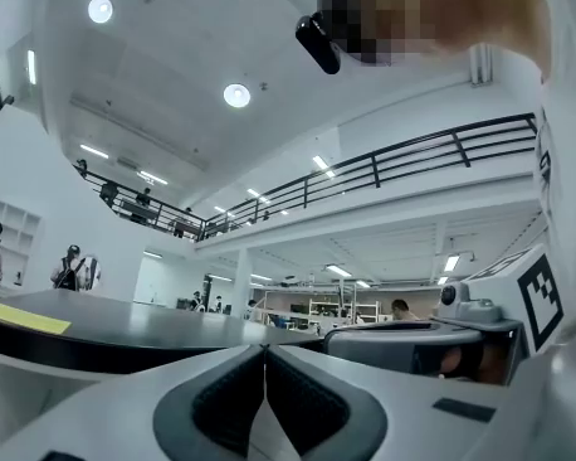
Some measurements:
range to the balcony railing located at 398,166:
265.4 centimetres
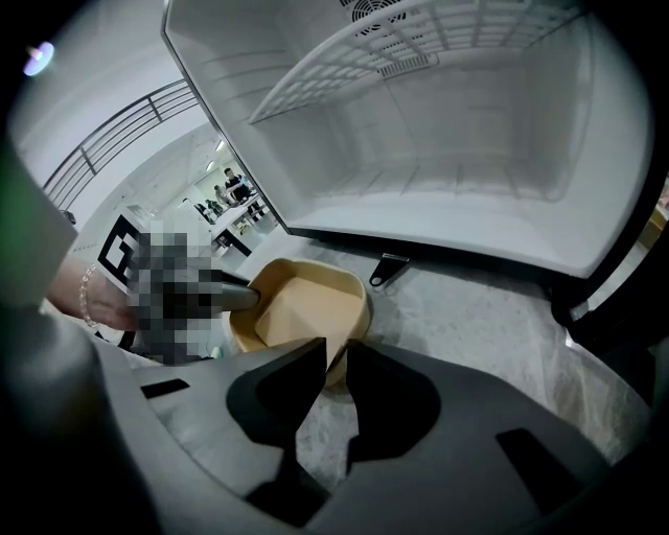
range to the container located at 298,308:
18.8 centimetres
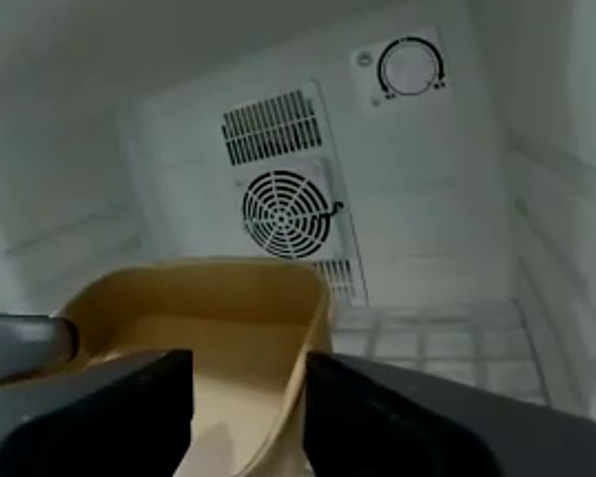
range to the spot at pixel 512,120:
16.8 centimetres
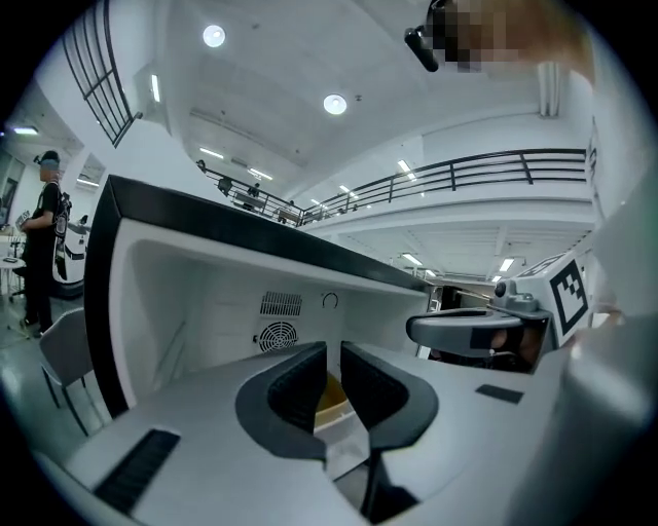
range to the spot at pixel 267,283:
28.8 centimetres
